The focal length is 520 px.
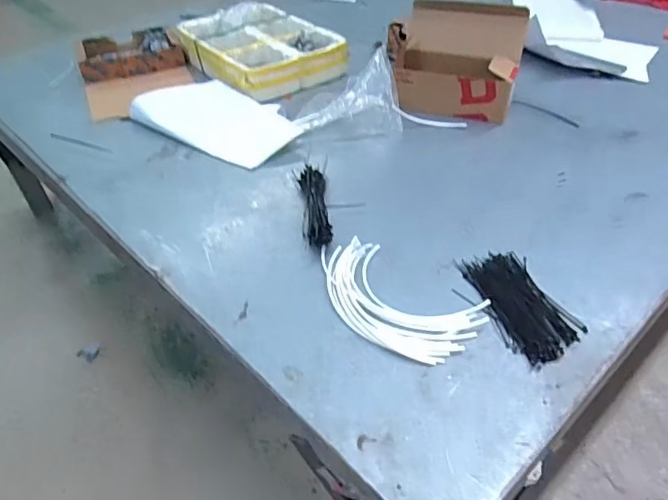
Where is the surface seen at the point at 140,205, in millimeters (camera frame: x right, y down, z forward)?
(-292, -68, 786)

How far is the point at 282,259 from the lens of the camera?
2.314 ft

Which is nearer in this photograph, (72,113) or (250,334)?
(250,334)

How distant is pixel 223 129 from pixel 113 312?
55.1 centimetres

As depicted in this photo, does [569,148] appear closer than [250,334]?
No

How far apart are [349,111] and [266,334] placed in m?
0.469

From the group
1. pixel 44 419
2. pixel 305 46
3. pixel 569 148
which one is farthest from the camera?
pixel 305 46

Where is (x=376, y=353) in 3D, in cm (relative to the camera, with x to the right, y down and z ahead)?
(4.8, 11.5, 57.8)

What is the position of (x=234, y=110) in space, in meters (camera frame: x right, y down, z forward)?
(-0.183, -0.258, 0.960)

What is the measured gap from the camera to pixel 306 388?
55.1cm

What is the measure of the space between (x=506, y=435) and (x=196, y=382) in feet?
2.283

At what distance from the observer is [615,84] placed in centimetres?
102.7

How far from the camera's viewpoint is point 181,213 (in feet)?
2.547

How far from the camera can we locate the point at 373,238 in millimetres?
730

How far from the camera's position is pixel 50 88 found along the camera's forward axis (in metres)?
1.156

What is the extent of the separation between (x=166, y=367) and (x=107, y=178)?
426mm

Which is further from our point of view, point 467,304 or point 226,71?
point 226,71

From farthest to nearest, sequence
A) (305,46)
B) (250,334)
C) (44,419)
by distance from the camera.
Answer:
(305,46) → (44,419) → (250,334)

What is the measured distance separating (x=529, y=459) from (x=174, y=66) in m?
1.033

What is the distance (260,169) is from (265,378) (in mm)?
409

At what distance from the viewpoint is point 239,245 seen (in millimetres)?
727

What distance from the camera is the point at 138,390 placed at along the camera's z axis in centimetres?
103.7

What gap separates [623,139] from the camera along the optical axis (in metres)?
0.880
